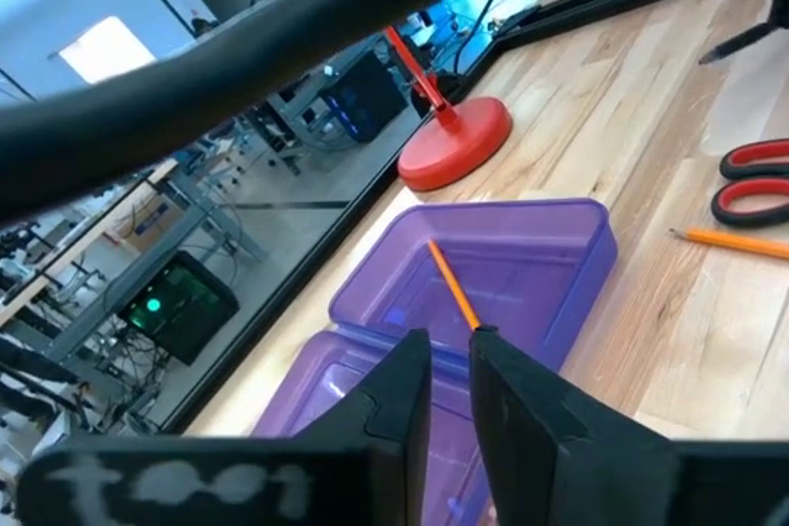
> Quick check: is the purple case near <531, 249> on the right side of the gripper?
yes
> Would the fingertips overshoot the level of the purple case near <531, 249> were the gripper moved 5 inches forward along its axis?
no
